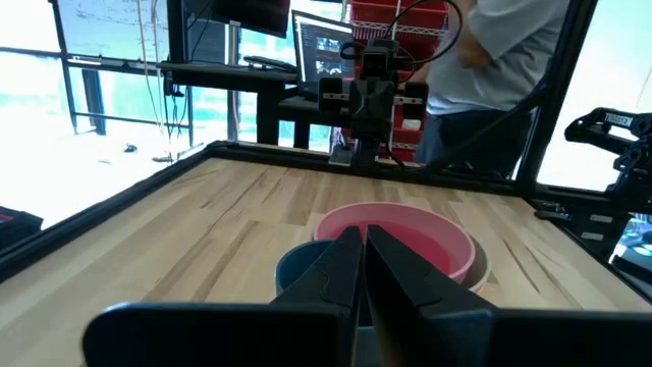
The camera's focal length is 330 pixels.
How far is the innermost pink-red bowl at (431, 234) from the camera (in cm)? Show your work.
Real size ≈ 14.8 cm
Edges: (329, 213), (474, 255)
Size in the image = √((474 − 329)² + (255 − 213)²) = 151 px
Distance from the camera = focal length × real size / size in the image = 330 × 14.8 / 151 = 32.3 cm
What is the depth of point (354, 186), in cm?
70.6
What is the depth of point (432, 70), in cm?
90.6
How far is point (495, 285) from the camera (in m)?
0.414
